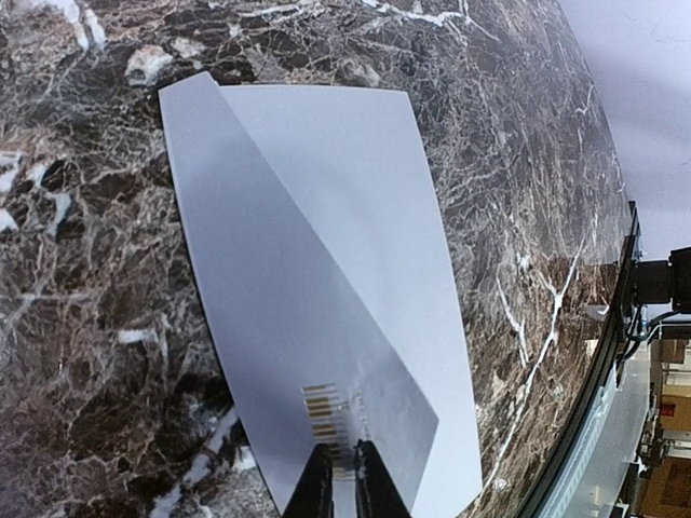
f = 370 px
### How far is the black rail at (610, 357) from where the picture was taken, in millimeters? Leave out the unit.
356

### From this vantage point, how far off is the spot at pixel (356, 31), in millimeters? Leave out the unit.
145

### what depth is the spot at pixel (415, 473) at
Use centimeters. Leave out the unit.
14.7

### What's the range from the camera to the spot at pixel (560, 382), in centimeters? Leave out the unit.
25.1

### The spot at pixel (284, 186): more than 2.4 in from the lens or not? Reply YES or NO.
YES

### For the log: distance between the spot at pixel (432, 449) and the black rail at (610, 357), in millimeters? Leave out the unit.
355

